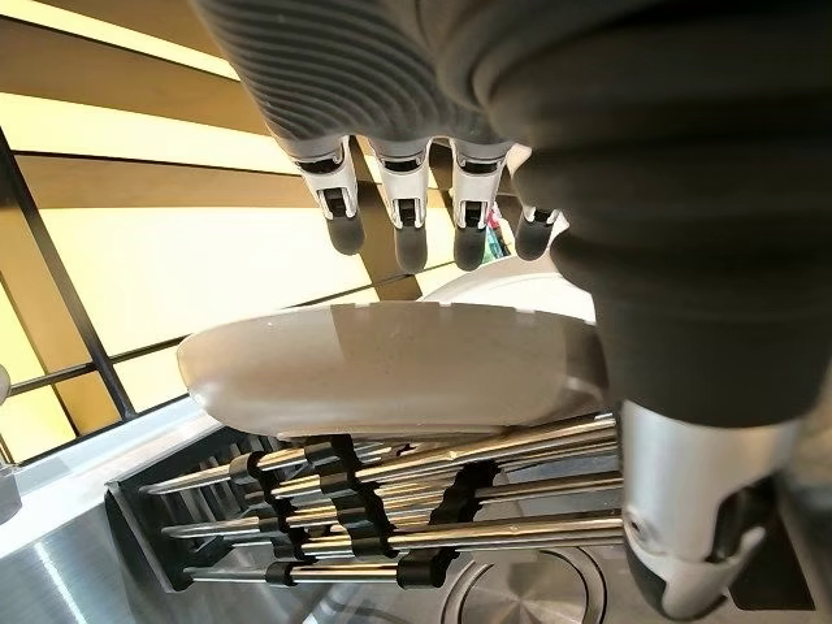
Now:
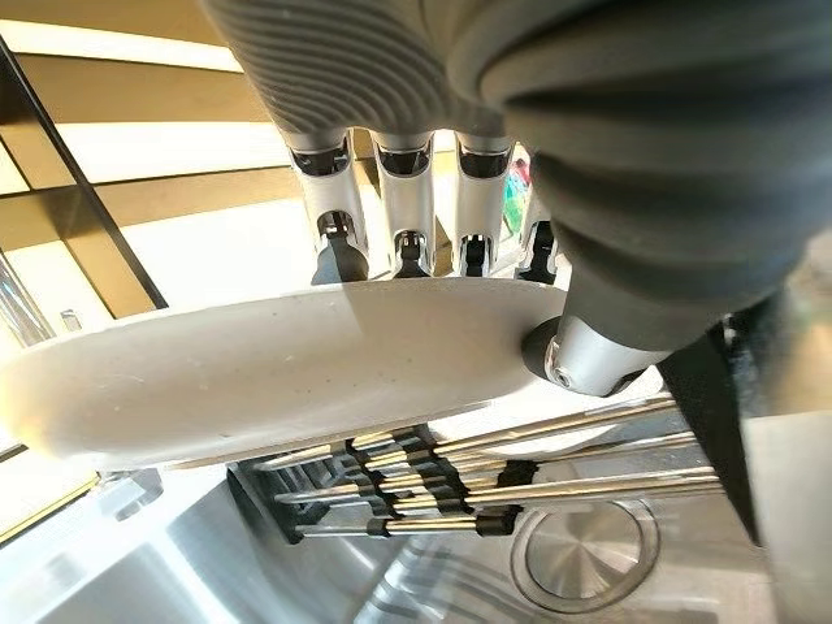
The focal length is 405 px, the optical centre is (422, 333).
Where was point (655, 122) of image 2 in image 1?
on the gripper
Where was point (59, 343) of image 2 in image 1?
out of view
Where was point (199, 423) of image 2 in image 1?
out of view
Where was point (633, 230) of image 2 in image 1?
on the gripper
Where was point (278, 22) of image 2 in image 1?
on the gripper
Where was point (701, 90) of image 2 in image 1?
on the gripper
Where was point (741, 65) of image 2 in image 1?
on the gripper
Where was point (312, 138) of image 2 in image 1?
on the gripper
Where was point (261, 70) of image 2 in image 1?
on the gripper
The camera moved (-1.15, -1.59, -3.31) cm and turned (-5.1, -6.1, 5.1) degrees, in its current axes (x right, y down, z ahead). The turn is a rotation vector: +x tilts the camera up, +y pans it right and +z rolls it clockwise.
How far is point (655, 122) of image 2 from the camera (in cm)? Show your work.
Match in image 1: it moves with the camera, so can't triangulate
Depth ≈ 4.4 cm
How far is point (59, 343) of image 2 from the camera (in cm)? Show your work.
Match in image 1: out of view, so can't triangulate
Depth ≈ 9.2 cm
